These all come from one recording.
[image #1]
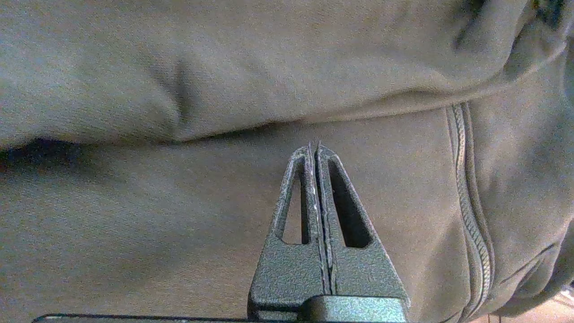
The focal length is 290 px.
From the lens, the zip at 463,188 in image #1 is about 190 mm away.
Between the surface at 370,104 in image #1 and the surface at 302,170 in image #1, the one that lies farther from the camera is the surface at 370,104 in image #1.
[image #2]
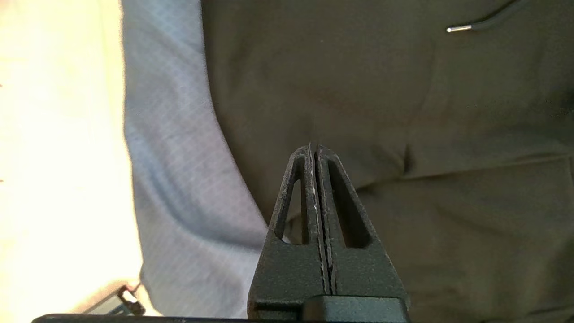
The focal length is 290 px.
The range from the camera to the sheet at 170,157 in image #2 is 251 mm.
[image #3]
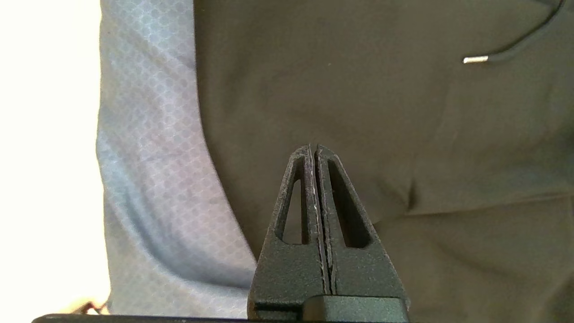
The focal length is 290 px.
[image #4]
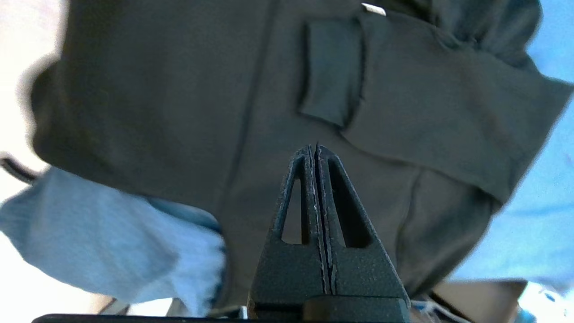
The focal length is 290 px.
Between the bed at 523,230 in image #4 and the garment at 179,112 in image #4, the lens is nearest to the garment.
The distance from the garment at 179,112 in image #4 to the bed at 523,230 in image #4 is 815 mm.
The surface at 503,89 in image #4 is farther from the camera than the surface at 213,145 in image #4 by 191 mm.
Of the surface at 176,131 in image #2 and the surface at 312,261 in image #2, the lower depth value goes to the surface at 312,261 in image #2.
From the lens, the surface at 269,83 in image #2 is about 216 mm away.
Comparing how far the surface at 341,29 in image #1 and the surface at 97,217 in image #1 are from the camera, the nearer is the surface at 97,217 in image #1.
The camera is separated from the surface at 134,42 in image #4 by 207 mm.
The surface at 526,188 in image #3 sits 224 mm from the camera.
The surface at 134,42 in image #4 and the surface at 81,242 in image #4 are 173 mm apart.
